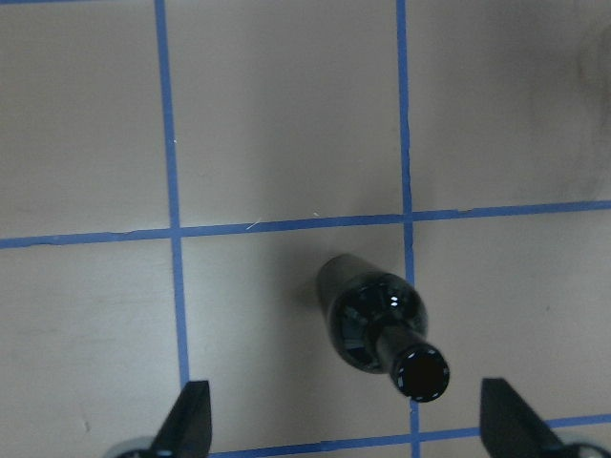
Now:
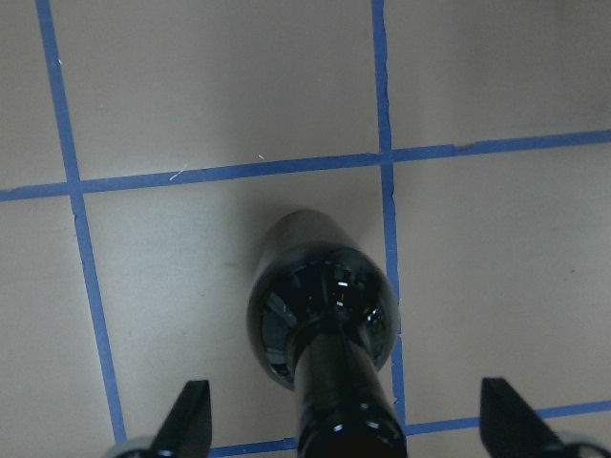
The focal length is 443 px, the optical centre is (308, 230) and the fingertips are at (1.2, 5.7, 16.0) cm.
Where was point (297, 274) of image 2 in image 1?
[362, 292]
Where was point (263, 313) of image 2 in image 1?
[342, 319]
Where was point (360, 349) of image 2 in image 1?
[413, 331]
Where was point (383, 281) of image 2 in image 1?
[417, 298]
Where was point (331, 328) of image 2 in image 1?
[392, 322]
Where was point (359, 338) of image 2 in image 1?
[409, 327]
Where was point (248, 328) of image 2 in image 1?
[329, 331]
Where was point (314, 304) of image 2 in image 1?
[376, 309]
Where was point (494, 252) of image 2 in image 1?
[488, 291]
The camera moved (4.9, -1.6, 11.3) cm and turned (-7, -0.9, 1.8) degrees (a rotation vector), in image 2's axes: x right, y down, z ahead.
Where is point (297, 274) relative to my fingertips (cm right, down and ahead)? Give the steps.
In image 1: (362, 292)
Lens distortion: small
Corrected for the turn = (362, 292) rotated by (7, 0.9, -1.8) degrees = (370, 236)
Disparity in x = 370 − 297 = 73 px
Pixels from centre = 370 − 308 = 62 px
Depth = (focal length × move right − pixels from centre × move ahead) ÷ disparity = (443 × 4.9 − 62 × 11.3) ÷ 73 = (2170.7 − 700.6) ÷ 73 = 1470.1 ÷ 73 = 20.1 cm
Right of the camera = (x − centre x) × depth ÷ focal length = (297 − 308) × 20.1 ÷ 443 = -0.5 cm
Down from the camera = (y − centre y) × depth ÷ focal length = (274 − 230) × 20.1 ÷ 443 = 2.0 cm
Offset = (right, down, depth) − fingertips = (-0.5, 2.0, 20.1) − (1.2, 5.7, 16.0) = (-1.7, -3.7, 4.1) cm
Would the fingertips close on that exact spot? no
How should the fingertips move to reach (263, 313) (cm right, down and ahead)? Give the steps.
In image 1: (342, 319)
Lens distortion: small
Corrected for the turn = (342, 319) rotated by (7, 0.9, -1.8) degrees = (350, 263)
Disparity in x = 350 − 263 = 87 px
Pixels from centre = 350 − 308 = 42 px
Depth = (focal length × move right − pixels from centre × move ahead) ÷ disparity = (443 × 4.9 − 42 × 11.3) ÷ 87 = (2170.7 − 474.6) ÷ 87 = 1696.1 ÷ 87 = 19.5 cm
Right of the camera = (x − centre x) × depth ÷ focal length = (263 − 308) × 19.5 ÷ 443 = -2.0 cm
Down from the camera = (y − centre y) × depth ÷ focal length = (313 − 230) × 19.5 ÷ 443 = 3.7 cm
Offset = (right, down, depth) − fingertips = (-2.0, 3.7, 19.5) − (1.2, 5.7, 16.0) = (-3.2, -2.0, 3.5) cm
Would the fingertips close on that exact spot? no
